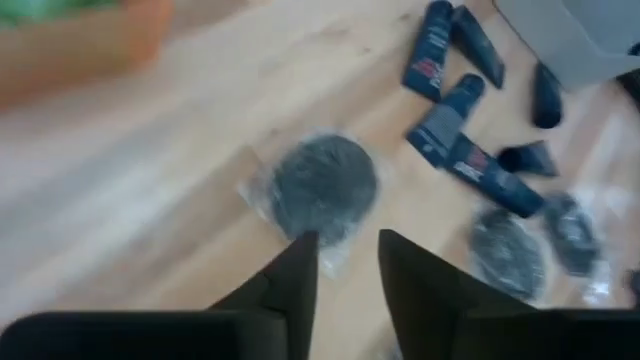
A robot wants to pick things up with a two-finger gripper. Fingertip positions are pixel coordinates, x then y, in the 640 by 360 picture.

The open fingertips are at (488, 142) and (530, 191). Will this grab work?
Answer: Yes

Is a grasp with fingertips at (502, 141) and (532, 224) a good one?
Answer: Yes

